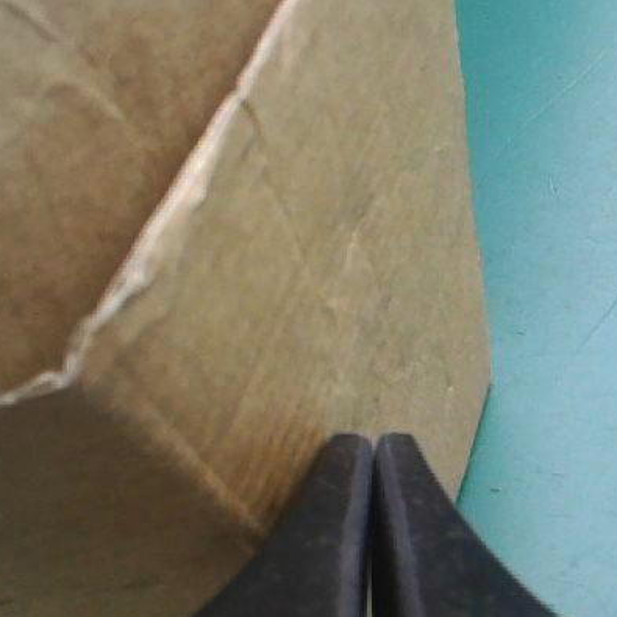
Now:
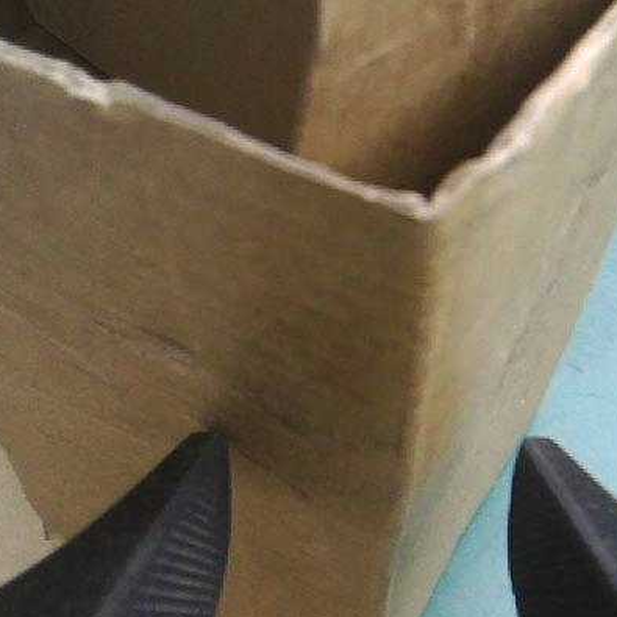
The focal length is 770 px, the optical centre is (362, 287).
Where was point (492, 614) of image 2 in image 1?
hidden
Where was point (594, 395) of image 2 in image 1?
[540, 353]
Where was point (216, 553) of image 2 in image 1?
on the gripper
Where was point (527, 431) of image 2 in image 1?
[486, 405]
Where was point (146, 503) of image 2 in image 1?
on the gripper
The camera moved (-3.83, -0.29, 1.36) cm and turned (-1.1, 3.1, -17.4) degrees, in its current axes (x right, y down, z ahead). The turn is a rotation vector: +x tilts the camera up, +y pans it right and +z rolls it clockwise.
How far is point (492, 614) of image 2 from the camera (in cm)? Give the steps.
Same point in image 1: hidden, so can't triangulate
Estimated depth ≈ 22.0 cm
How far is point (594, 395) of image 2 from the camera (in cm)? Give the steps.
Same point in image 1: (540, 353)
Lens distortion: small
With the camera's turn undone = (540, 353) rotated by (1.1, -3.1, 17.4) degrees = (472, 381)
Disparity in x = 472 - 594 = -122 px
Pixels from centre = 472 - 362 = 110 px
Depth = (focal length * move right - pixels from centre * move ahead) / disparity = (770 * (-3.83) - 110 * 1.36) / (-122) = (-2949.1 - 149.6) / (-122) = -3098.7 / (-122) = 25.4 cm
